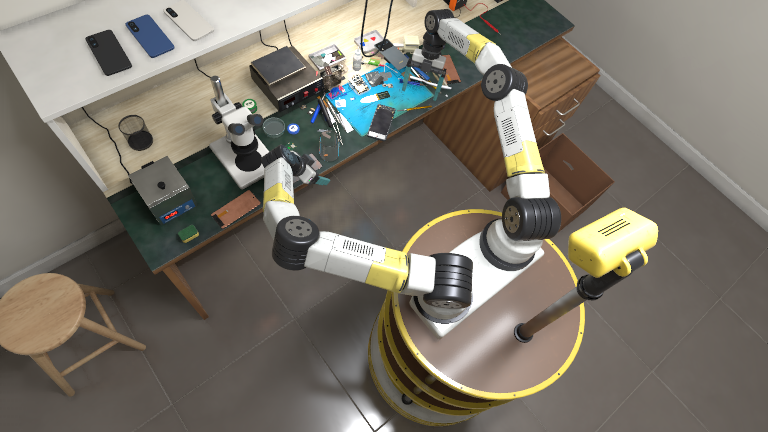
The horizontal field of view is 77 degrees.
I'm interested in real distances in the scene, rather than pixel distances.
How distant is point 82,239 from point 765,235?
11.657 ft

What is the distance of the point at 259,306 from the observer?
2.25m

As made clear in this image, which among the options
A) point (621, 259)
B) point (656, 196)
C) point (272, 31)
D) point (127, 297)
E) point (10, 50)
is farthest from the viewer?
point (656, 196)

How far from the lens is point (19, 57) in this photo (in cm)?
131.1

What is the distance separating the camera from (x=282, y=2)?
1512mm

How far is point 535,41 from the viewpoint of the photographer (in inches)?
85.16

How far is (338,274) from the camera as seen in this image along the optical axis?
3.861ft

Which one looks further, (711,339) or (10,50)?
(711,339)

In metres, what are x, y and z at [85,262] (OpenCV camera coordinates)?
(-1.386, 0.216, 2.256)

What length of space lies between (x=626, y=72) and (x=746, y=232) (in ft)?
3.73

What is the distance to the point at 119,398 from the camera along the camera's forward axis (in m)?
2.01

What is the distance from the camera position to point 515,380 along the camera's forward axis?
1.33 m

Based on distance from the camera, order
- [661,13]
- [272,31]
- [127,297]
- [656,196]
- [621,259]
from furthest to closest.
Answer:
[656,196] → [661,13] → [127,297] → [272,31] → [621,259]

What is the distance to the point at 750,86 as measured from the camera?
243.5cm

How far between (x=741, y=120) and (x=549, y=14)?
4.034 ft

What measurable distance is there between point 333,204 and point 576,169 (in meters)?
1.30

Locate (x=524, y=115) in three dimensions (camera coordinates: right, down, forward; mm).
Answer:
(392, -280, 1355)

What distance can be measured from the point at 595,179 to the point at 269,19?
5.973ft

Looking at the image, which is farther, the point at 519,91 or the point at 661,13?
the point at 661,13

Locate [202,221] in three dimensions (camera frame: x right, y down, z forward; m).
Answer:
(-0.599, 0.018, 1.603)

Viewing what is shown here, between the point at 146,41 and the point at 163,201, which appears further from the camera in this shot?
the point at 163,201

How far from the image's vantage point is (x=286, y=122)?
1.82 metres

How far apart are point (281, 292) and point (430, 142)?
3.897 feet
